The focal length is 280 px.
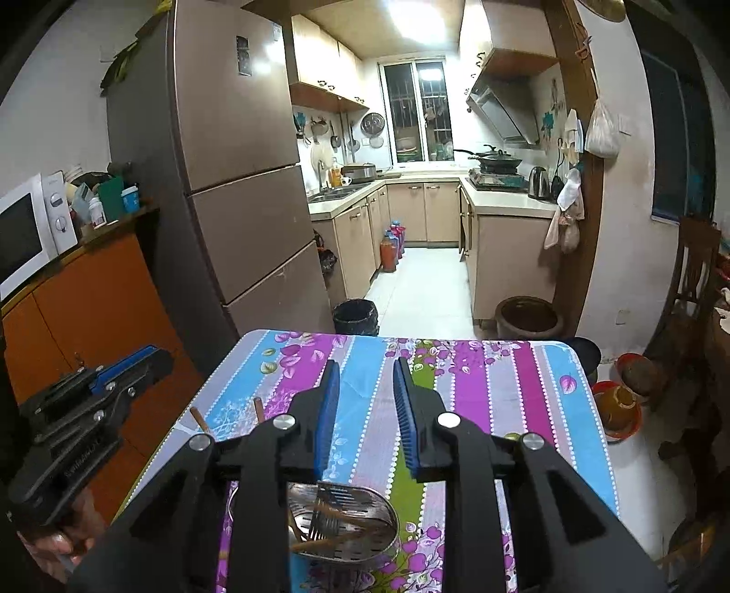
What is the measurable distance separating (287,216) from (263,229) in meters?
0.153

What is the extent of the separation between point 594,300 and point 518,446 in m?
1.500

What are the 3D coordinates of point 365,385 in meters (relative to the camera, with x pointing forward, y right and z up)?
(0.493, -0.003, -0.153)

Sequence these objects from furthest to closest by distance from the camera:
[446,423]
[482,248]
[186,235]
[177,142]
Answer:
[482,248], [186,235], [177,142], [446,423]

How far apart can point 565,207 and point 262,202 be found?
1294 millimetres

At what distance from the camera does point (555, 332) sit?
3.744 ft

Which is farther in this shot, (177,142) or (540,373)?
(177,142)

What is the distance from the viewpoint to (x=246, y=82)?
0.664 m

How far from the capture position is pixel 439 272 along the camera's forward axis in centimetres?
251.4

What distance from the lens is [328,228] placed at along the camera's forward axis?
162.7 centimetres

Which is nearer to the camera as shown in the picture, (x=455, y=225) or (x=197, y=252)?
(x=197, y=252)

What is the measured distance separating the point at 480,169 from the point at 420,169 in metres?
1.219

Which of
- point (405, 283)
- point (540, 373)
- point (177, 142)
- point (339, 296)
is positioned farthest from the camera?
point (405, 283)

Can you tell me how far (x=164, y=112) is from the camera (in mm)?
500

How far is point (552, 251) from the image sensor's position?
1298 mm

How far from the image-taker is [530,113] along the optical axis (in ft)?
4.540

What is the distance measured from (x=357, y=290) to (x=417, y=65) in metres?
2.798

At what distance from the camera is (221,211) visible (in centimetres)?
71.7

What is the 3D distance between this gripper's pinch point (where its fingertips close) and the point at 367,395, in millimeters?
367

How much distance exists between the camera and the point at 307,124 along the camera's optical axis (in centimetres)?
218.3

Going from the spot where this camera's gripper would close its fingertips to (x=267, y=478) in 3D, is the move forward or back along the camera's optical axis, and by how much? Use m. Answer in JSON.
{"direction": "back", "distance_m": 0.073}

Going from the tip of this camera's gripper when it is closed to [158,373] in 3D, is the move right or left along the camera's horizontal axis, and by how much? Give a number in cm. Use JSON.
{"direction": "left", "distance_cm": 12.8}

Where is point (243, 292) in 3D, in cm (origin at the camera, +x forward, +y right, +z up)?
(84.6, -39.9, 2.8)

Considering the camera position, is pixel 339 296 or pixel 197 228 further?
pixel 339 296

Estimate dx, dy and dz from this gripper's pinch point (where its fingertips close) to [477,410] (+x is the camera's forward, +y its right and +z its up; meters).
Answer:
(0.278, 0.179, -0.141)

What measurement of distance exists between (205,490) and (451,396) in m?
0.446

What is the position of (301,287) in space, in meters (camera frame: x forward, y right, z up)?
(1.151, -0.275, 0.060)
